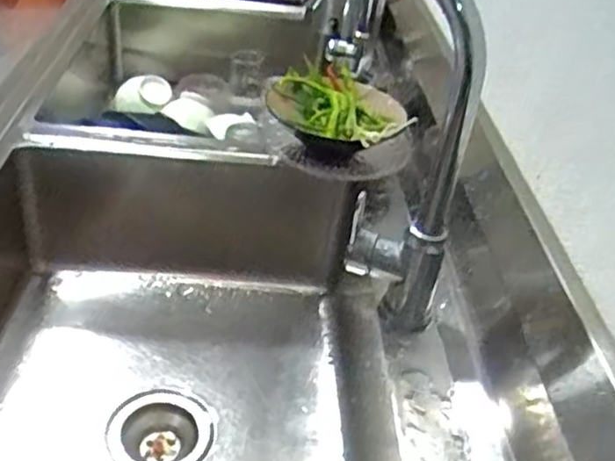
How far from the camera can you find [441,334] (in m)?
0.620

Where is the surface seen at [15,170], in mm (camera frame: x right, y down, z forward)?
(-355, -73, 830)

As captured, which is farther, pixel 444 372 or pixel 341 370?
pixel 341 370

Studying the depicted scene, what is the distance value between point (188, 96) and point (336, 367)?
600mm

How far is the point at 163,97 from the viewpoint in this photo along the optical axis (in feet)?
3.919

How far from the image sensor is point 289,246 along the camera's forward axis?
2.949 feet

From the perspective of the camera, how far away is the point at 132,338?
0.814 m

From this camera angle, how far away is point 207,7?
135.4 centimetres

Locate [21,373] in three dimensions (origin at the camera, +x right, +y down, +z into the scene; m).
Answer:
(-0.313, 0.157, 0.754)

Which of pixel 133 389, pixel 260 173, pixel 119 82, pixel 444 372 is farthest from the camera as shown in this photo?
pixel 119 82

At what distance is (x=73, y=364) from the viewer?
778 mm

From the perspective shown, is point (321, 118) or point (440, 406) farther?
point (321, 118)

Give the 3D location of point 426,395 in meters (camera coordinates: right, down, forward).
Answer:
(0.096, 0.133, 0.557)

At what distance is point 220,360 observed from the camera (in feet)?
2.641

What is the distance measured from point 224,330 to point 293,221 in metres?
0.162

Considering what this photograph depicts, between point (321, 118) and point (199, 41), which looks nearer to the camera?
point (321, 118)

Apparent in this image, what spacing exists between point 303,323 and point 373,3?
52.8 cm

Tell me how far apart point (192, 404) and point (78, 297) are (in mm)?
230

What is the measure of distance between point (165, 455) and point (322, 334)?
0.745 ft

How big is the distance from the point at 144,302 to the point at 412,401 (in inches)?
16.84

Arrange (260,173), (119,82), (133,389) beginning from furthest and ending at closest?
(119,82) → (260,173) → (133,389)

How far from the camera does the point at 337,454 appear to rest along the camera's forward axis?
2.336 ft

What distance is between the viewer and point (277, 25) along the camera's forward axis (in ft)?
4.020
